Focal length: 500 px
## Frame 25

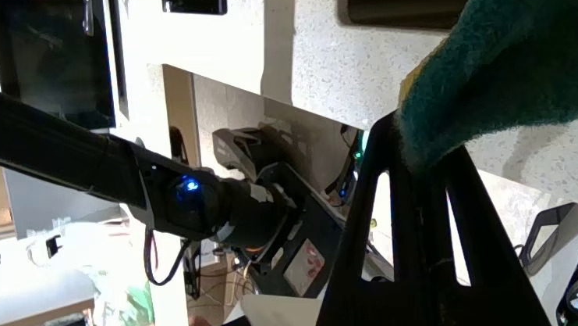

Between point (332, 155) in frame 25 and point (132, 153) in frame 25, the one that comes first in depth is point (132, 153) in frame 25.
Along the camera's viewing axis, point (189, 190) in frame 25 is 60 cm out.
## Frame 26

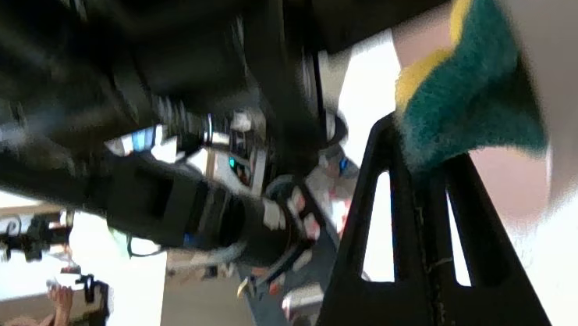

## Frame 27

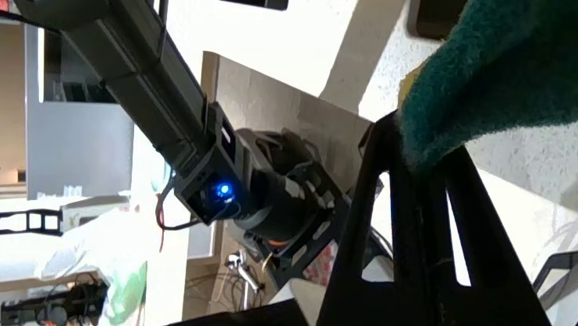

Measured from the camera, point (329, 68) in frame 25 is 53 cm away.
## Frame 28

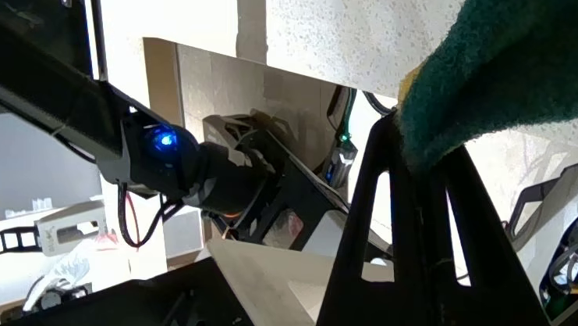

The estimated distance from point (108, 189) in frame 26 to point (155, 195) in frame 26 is 4 cm.
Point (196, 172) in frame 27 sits 55 cm from the camera.
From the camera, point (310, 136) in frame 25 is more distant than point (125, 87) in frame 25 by 88 cm.
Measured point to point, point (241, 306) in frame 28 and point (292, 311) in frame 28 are 4 cm apart.
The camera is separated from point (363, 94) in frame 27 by 58 cm.
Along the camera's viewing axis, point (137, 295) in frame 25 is 161 cm out.
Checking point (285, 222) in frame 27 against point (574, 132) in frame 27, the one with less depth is point (574, 132) in frame 27.
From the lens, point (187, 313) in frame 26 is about 211 cm away.
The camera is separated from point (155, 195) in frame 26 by 50 cm.
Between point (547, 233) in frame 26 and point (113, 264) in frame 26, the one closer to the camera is point (547, 233) in frame 26.
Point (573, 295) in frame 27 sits 96 cm from the camera.
